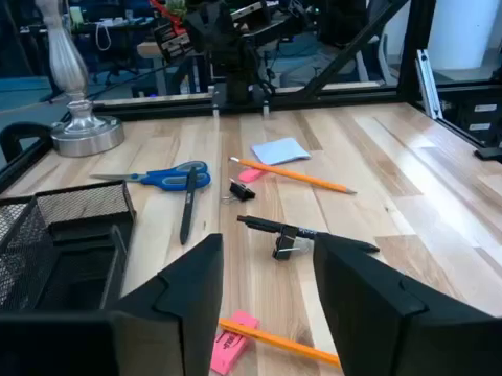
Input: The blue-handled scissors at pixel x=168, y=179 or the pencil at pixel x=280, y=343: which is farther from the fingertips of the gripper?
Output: The blue-handled scissors
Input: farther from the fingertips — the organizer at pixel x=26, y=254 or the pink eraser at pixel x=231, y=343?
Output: The organizer
